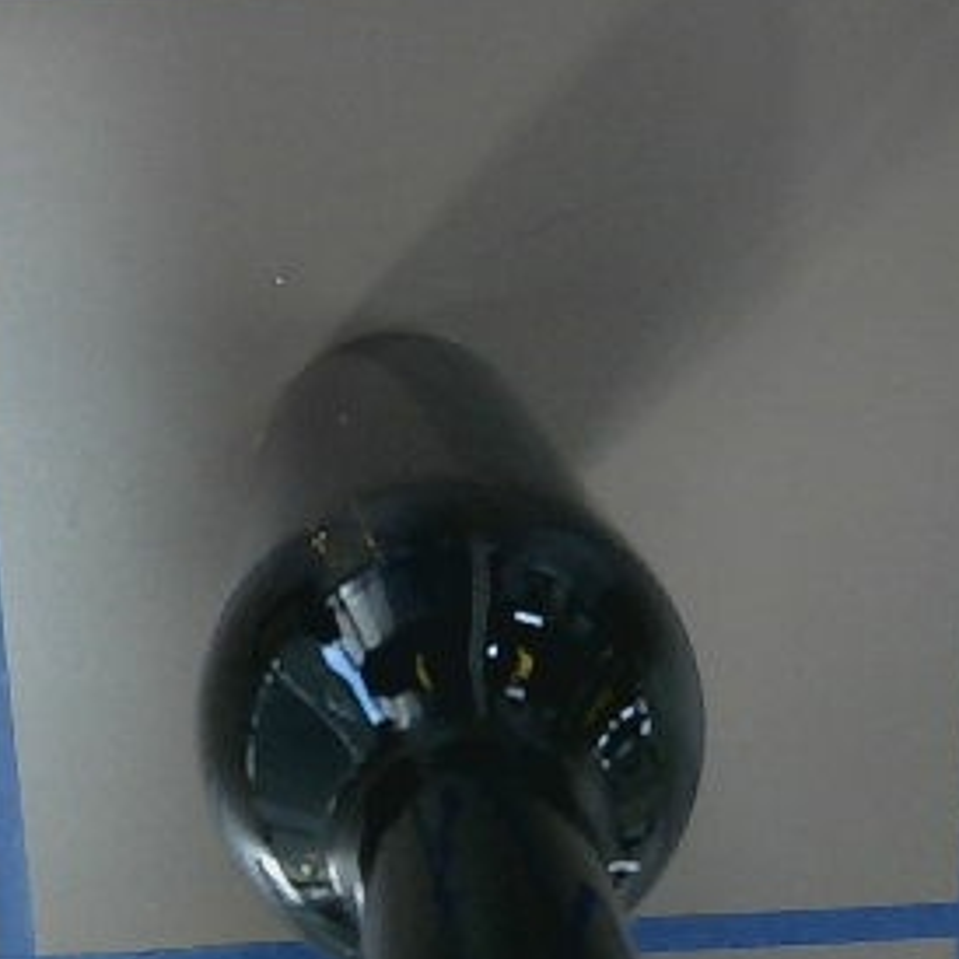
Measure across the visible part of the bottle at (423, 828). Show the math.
Actual span ≈ 6.3 cm
Opposite edges: (223, 832), (681, 825)
Span in the image = √((681 − 223)² + (832 − 825)²) = 458 px
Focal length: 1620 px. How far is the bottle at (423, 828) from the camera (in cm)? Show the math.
Distance from the camera = focal length × actual span ÷ span in the image = 1620 × 6.3 ÷ 458 = 22.3 cm
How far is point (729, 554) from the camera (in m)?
0.38
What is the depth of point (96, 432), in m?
0.37
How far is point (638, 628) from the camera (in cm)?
21.9
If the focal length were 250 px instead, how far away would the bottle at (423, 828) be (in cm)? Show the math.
Distance from the camera = focal length × actual span ÷ span in the image = 250 × 6.3 ÷ 458 = 3.4 cm
